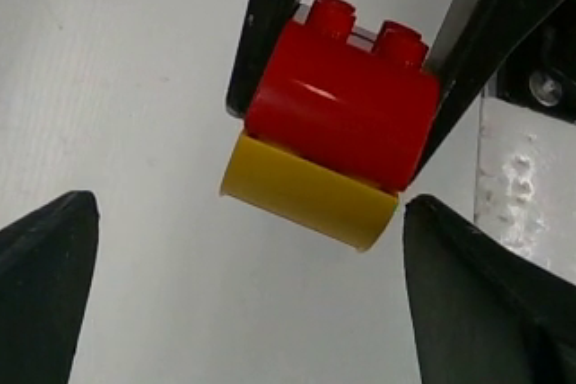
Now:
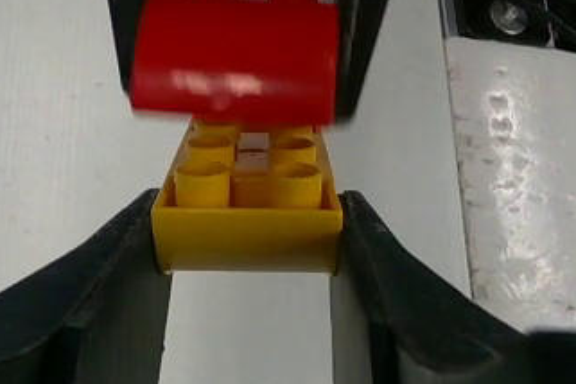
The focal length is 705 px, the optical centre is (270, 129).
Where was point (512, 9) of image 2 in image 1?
[550, 82]
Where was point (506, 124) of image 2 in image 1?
[526, 188]
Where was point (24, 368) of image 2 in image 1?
on the gripper
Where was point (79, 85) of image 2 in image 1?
[146, 76]
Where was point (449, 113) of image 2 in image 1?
[475, 167]
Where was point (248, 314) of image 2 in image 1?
[260, 315]
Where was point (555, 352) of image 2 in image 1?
on the gripper
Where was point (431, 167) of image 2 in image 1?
hidden
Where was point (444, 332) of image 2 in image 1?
on the gripper
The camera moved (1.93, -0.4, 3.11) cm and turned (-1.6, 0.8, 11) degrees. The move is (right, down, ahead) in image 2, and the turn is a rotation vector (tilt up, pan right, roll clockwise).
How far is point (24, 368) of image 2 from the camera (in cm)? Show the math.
In image 1: it moves with the camera, so can't triangulate
Depth ≈ 6.3 cm
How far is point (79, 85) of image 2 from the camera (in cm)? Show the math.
In image 1: (146, 76)
Lens distortion: small
With the camera's turn undone = (146, 76) rotated by (1.6, -0.8, -11) degrees = (126, 82)
Disparity in x = 126 - 79 = 47 px
Pixels from centre = 126 - 270 = -144 px
Depth = (focal length × move right - pixels from centre × move ahead) / disparity = (705 × 1.93 - (-144) × 3.11) / 47 = (1360.65 - (-447.84)) / 47 = 1808.49 / 47 = 38.5 cm
